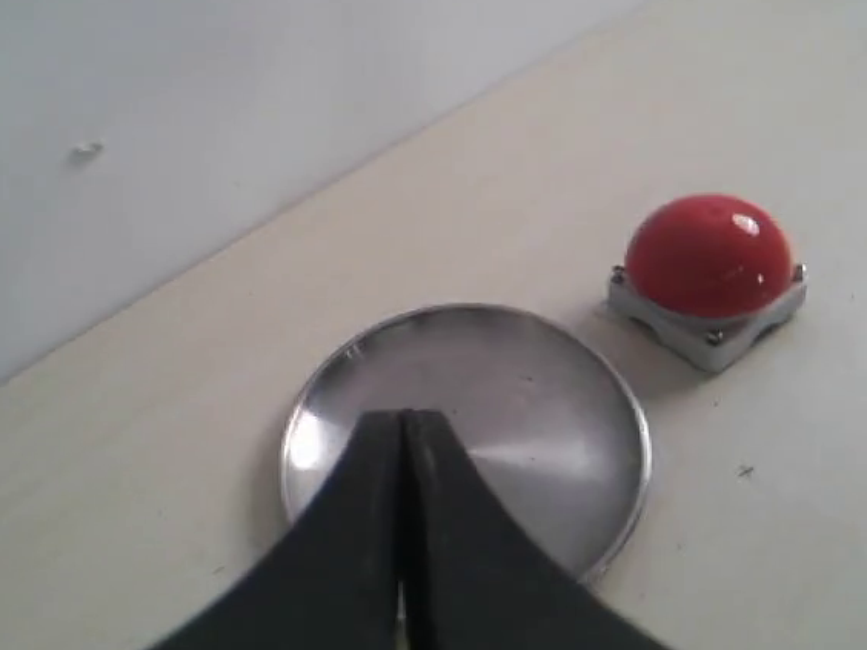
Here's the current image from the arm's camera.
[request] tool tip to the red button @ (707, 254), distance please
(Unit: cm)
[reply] 34.3 cm
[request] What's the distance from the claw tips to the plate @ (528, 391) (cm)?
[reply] 33.7 cm
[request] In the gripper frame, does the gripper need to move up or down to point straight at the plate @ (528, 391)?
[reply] down
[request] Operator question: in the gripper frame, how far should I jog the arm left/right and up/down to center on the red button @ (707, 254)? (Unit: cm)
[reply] 16.7 cm to the right; 6.9 cm down
